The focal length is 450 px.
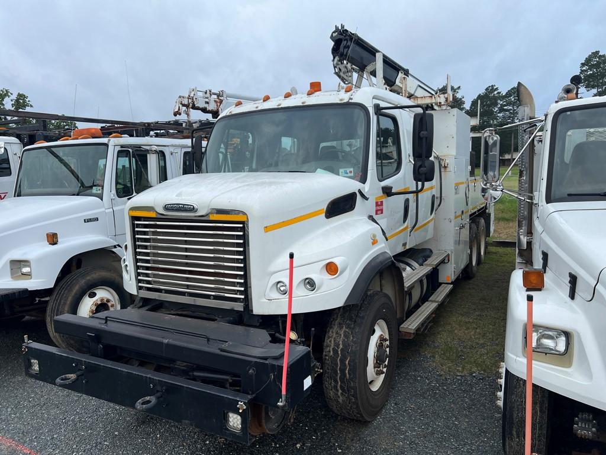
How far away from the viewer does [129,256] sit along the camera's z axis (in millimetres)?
3494

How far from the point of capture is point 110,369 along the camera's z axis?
288 cm

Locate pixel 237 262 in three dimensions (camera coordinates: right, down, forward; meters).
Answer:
(-0.44, 0.24, 3.01)

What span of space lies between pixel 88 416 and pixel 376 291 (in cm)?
264

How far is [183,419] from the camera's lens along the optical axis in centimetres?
266

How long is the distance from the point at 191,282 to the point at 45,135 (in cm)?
608

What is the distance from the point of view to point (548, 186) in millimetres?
3299

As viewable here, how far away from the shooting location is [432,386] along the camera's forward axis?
4.14 m

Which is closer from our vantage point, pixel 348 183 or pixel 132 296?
pixel 348 183

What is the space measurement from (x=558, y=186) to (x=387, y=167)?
57.8 inches

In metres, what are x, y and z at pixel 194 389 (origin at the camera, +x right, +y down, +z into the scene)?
(-0.62, 0.93, 2.59)

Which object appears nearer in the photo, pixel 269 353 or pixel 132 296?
pixel 269 353

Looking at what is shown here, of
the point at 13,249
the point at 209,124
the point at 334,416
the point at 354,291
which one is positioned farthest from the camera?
the point at 209,124

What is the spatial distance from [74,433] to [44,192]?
3298 mm

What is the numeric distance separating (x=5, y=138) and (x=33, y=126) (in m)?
0.57

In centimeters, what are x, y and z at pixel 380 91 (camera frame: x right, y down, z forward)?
(75, -132, 436)

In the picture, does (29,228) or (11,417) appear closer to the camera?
(11,417)

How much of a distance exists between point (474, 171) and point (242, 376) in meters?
6.67

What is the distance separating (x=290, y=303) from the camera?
8.85 ft

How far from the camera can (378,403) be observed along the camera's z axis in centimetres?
351

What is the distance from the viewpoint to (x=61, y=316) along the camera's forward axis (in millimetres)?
3352

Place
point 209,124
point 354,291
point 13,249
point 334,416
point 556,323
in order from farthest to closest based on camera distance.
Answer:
point 209,124 → point 13,249 → point 334,416 → point 354,291 → point 556,323

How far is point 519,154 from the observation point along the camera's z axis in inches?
142
